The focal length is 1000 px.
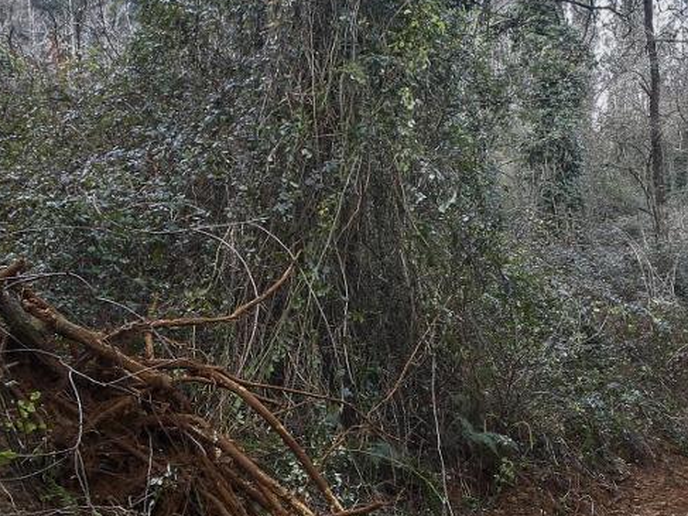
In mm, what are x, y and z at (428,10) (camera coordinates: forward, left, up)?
(6920, -586, 1640)

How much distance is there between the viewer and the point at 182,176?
22.3ft

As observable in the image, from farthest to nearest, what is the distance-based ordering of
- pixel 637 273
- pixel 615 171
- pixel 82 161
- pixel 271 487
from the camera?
pixel 615 171
pixel 637 273
pixel 82 161
pixel 271 487

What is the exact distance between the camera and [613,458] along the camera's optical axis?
8.56 m

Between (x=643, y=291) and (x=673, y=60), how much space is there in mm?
8747

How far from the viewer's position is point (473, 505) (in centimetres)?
660

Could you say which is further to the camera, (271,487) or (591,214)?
(591,214)

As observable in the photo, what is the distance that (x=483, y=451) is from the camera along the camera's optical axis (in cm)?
704

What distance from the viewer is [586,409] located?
849 cm

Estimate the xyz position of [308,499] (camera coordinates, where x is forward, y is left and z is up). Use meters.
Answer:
(4.90, 0.17, -1.19)

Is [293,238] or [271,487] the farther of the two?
[293,238]

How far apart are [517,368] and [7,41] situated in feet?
24.4

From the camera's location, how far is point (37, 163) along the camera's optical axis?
312 inches

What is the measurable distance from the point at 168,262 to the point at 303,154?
1085 mm

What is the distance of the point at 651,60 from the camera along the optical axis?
16434 mm

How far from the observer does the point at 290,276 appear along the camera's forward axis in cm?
625

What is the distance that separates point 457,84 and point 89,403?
395 centimetres

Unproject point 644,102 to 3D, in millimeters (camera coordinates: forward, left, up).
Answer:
(18461, -5563, 2846)

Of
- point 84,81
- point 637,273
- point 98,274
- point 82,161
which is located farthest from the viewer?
point 637,273

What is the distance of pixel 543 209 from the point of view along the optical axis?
14.2 m

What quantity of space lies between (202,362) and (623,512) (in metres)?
4.33

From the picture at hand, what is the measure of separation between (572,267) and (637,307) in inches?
47.4

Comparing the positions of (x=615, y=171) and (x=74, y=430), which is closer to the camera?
(x=74, y=430)
